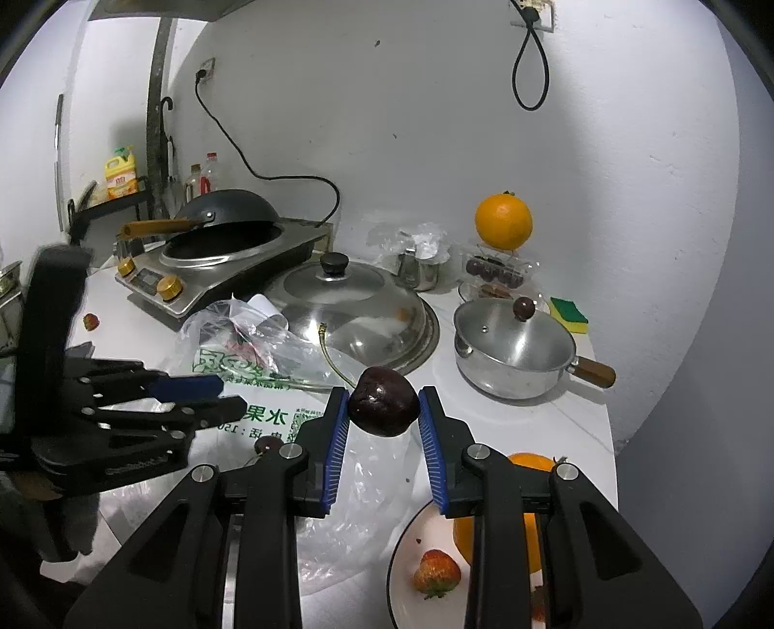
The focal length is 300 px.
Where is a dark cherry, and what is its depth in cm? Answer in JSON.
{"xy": [384, 408], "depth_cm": 10.8}
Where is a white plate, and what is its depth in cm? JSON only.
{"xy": [404, 547], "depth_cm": 16.3}
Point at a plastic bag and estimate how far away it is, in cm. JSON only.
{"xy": [270, 358], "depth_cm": 32.2}
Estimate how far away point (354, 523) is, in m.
0.174
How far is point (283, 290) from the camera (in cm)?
41.1
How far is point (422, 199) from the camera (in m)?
0.592
